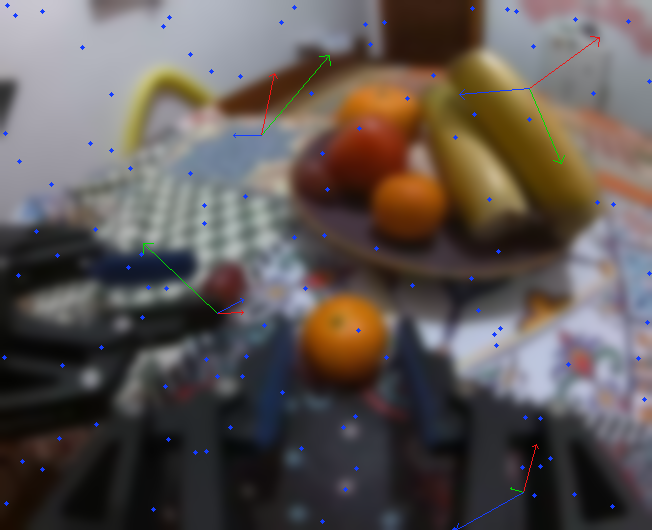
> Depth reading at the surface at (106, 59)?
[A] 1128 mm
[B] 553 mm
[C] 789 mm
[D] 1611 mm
[C] 789 mm
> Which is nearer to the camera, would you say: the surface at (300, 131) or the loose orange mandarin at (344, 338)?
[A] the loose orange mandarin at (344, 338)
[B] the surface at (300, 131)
[A] the loose orange mandarin at (344, 338)
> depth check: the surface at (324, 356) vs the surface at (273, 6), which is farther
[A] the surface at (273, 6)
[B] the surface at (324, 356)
[A] the surface at (273, 6)
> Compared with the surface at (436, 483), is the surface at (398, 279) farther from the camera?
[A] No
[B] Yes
[B] Yes
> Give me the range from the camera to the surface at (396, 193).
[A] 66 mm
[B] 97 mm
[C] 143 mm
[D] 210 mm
[C] 143 mm
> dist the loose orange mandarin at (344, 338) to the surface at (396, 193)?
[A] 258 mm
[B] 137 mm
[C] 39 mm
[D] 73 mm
[D] 73 mm
